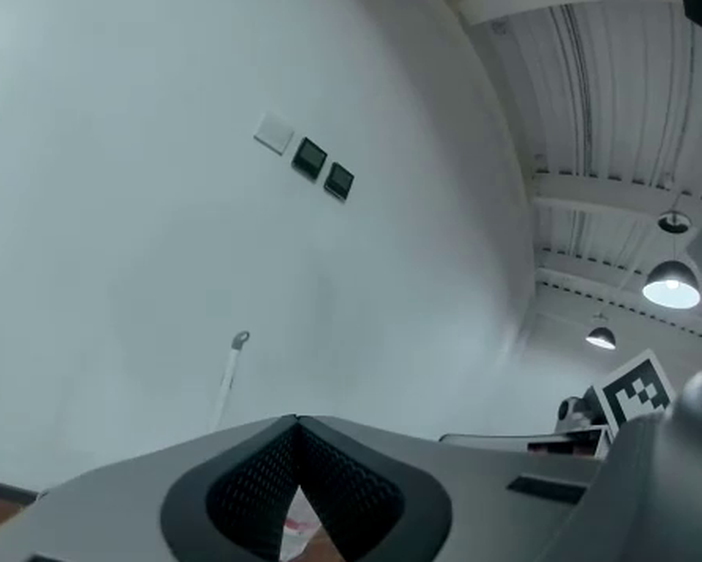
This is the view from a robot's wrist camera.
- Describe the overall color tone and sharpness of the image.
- The image has a cool, bluish-grey tone and looks somewhat soft.
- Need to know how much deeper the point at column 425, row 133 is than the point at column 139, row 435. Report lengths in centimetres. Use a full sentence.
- The camera's distance to the point at column 425, row 133 is greater than its distance to the point at column 139, row 435 by 57.4 cm.
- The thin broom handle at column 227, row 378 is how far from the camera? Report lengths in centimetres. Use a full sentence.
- The thin broom handle at column 227, row 378 sits 58.1 cm from the camera.
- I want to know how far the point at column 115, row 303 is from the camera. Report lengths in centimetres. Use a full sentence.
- Looking through the camera, the point at column 115, row 303 is about 36.2 cm away.
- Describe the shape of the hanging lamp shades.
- The lamp shades are dome-shaped, like upside-down bowls.
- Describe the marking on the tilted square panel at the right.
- It has a blocky black-and-white pattern of squares, like a fiducial marker, with a white border.
